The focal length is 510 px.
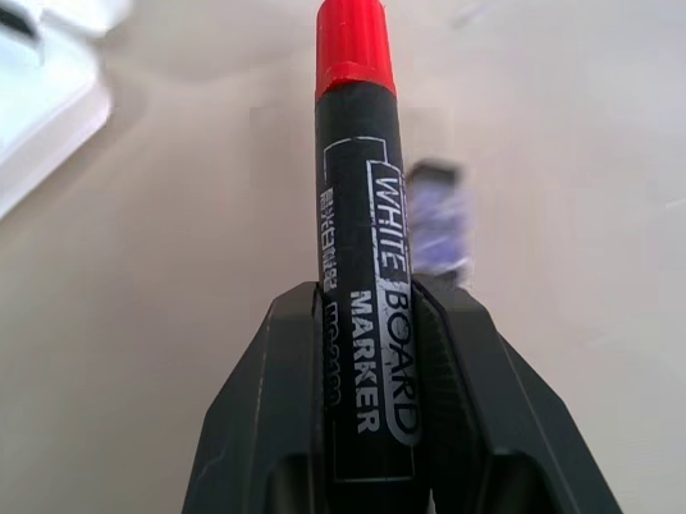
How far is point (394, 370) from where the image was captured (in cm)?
7.7

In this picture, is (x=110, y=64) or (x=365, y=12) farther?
(x=110, y=64)

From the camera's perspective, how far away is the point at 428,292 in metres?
0.08

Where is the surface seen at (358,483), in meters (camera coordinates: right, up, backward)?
(0.002, -0.032, -0.070)

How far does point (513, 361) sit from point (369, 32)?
0.08 meters

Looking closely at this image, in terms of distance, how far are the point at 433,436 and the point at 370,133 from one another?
0.183 ft

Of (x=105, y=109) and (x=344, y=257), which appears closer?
(x=344, y=257)

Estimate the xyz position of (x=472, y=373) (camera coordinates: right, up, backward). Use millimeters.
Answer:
(16, -15, -64)

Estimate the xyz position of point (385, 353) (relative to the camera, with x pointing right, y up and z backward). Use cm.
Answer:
(0.7, -1.5, -7.8)

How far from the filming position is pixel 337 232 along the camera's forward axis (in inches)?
3.51

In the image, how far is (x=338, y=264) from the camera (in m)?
0.09

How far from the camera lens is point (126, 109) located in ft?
0.51

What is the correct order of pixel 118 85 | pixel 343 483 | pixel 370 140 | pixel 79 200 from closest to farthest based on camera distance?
pixel 343 483 → pixel 370 140 → pixel 79 200 → pixel 118 85

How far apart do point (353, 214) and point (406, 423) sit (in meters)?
0.04

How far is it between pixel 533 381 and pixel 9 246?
133mm

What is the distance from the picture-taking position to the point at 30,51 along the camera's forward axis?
6.24 inches

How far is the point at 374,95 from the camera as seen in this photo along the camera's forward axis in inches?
3.97

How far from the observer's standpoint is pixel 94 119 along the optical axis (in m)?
0.15

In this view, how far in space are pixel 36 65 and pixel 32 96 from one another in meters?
0.01

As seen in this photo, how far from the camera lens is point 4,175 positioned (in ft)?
0.45

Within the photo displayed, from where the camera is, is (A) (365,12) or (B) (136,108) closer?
(A) (365,12)

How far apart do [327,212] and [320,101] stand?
0.03m

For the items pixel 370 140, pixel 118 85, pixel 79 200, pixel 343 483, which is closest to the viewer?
pixel 343 483
